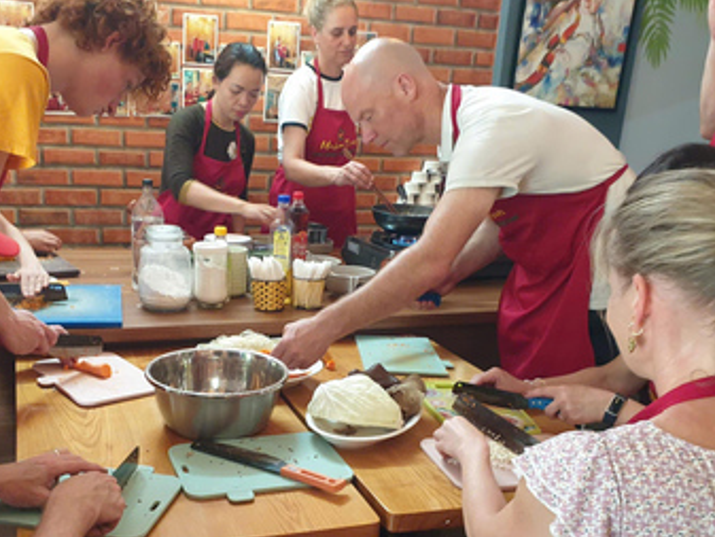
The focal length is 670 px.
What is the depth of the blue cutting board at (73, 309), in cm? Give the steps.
Edges: (33, 313), (123, 313)
Real size ≈ 26.2 cm
Size in pixels = 123 - 33 = 90 px
Depth = focal length * real size / size in pixels = 670 * 26.2 / 90 = 195.0 cm
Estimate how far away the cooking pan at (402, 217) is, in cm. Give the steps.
Edges: (371, 209), (431, 212)
Real size ≈ 21.9 cm
Size in pixels = sqrt((431 - 371)^2 + (212 - 209)^2) = 60 px
Depth = focal length * real size / size in pixels = 670 * 21.9 / 60 = 244.5 cm
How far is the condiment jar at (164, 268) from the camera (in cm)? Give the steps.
Edges: (164, 224), (164, 312)
Real size ≈ 26.4 cm
Size in pixels = 312 - 224 = 88 px
Depth = focal length * real size / size in pixels = 670 * 26.4 / 88 = 201.0 cm
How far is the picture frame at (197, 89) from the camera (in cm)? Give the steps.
Edges: (196, 66), (196, 103)
Real size ≈ 21.0 cm
Size in pixels = 103 - 66 = 37 px
Depth = focal length * real size / size in pixels = 670 * 21.0 / 37 = 380.3 cm
